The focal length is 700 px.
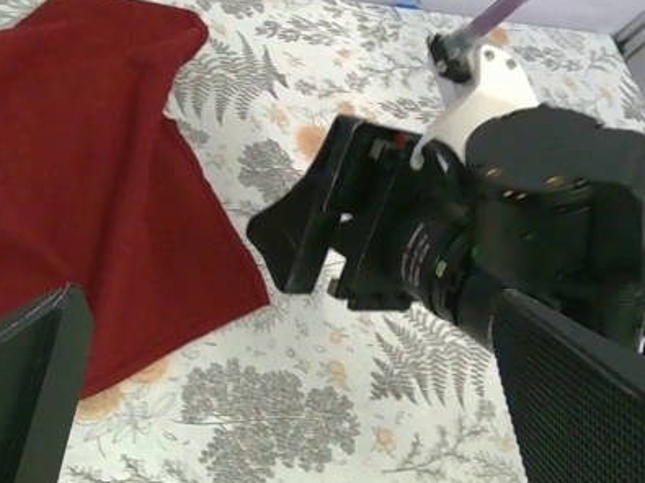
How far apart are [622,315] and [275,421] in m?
0.279

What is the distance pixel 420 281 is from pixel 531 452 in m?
0.217

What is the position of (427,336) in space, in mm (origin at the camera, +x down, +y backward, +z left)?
(77, -576, -84)

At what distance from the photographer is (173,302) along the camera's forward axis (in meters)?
0.485

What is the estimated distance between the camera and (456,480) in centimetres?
52.9

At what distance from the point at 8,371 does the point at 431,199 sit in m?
0.268

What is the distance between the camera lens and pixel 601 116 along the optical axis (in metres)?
0.835

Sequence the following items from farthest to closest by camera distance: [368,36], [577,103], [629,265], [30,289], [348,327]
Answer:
[577,103] > [368,36] > [348,327] > [30,289] > [629,265]

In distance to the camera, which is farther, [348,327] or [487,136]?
[348,327]

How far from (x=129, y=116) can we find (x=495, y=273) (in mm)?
313

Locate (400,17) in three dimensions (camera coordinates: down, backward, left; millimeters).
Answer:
(-243, -752, -84)

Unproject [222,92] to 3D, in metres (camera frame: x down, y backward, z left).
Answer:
(-0.128, -0.594, 0.086)

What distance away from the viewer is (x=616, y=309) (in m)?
0.266

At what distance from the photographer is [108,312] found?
17.54 inches

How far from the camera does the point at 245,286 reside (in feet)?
1.694

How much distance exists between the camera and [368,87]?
67.7 cm

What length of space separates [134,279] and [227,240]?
0.083m

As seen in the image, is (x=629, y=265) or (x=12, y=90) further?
(x=12, y=90)

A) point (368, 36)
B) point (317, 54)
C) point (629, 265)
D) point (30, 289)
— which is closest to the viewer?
point (629, 265)

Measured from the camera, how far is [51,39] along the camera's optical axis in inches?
19.68

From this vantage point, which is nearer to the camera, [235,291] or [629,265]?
[629,265]

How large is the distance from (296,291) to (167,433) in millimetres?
143

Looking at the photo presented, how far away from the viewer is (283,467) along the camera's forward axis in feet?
1.556
